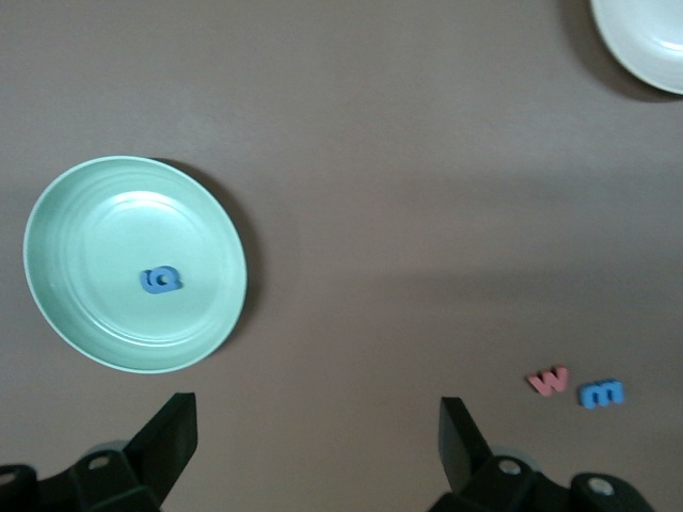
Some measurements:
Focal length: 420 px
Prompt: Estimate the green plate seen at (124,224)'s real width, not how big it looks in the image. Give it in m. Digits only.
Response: 0.197

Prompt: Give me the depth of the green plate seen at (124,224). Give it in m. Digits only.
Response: 0.378

